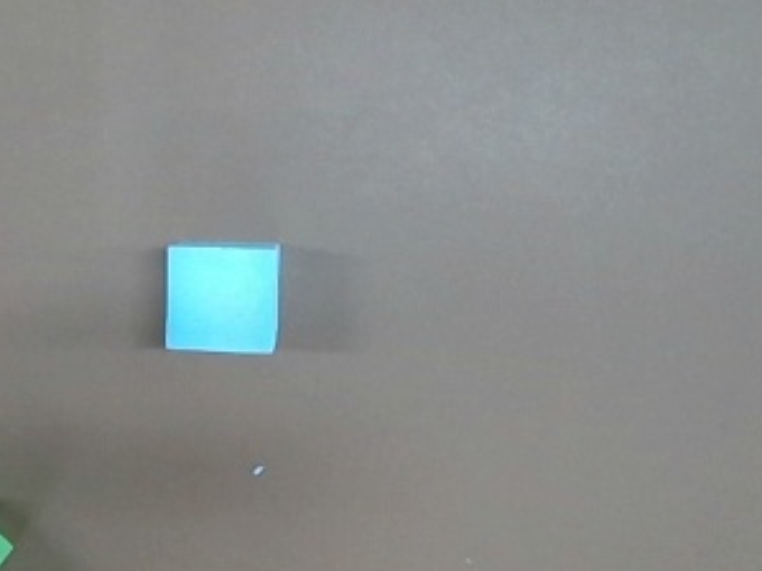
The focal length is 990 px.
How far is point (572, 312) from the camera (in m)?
0.61
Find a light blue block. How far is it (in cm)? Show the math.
Position in the image: (222, 286)
Edges: (170, 296), (279, 300)
Apparent span = sqrt((279 - 170)**2 + (300 - 296)**2) = 109 px
True span ~ 6.1 cm
Distance from the camera = focal length * true span / apparent span = 990 * 6.1 / 109 = 55.4 cm
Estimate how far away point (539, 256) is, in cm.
60.7
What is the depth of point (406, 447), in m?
0.62
